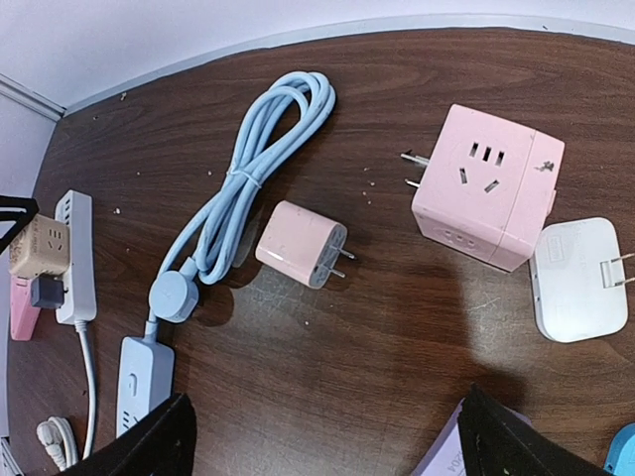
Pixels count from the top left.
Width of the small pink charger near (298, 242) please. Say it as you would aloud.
five centimetres
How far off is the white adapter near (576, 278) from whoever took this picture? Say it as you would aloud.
fourteen centimetres
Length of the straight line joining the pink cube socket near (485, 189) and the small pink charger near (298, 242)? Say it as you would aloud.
eleven centimetres
